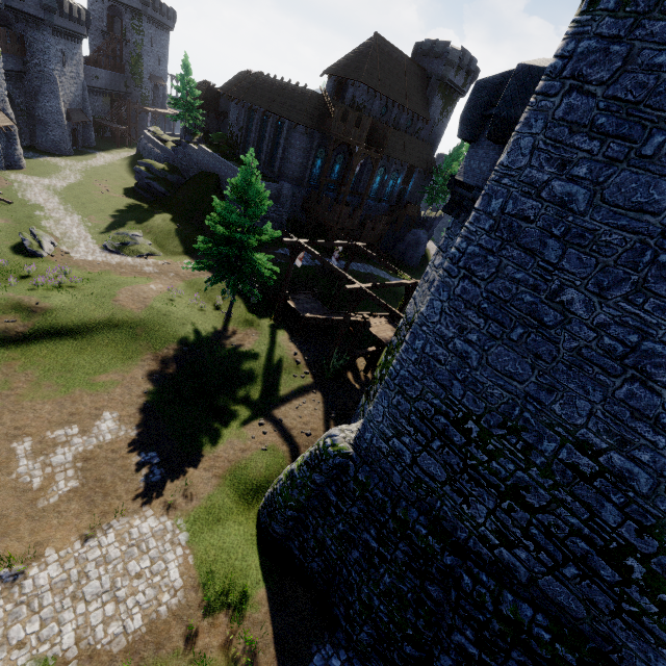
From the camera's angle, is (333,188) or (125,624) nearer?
(125,624)

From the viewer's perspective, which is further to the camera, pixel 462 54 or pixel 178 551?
pixel 462 54

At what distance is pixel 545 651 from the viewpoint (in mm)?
7039

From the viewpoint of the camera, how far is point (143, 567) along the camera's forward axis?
10852mm

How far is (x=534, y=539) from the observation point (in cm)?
731

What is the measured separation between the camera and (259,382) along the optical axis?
2000 centimetres

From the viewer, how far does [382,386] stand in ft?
32.5

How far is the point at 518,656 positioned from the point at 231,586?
8494mm

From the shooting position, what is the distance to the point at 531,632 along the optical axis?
722cm

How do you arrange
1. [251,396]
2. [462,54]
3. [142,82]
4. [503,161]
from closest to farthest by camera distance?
[503,161]
[251,396]
[462,54]
[142,82]

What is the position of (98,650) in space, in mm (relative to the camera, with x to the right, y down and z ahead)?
(-6392, 8659, 9070)

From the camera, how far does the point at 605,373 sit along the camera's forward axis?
19.7ft

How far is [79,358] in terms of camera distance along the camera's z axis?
18.2 meters

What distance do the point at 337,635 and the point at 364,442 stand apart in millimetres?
6248

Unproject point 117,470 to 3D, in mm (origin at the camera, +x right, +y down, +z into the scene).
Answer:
(-8779, 5606, 13539)

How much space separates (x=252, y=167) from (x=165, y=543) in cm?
1857

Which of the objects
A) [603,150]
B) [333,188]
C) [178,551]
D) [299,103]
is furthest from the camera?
[333,188]

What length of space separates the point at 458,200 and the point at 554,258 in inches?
289

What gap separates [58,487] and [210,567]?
6.56m

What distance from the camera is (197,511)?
1291 cm

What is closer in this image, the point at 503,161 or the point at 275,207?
the point at 503,161

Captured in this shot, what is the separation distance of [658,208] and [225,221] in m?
19.1

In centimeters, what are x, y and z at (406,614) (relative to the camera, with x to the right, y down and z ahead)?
(204, 784, 927)
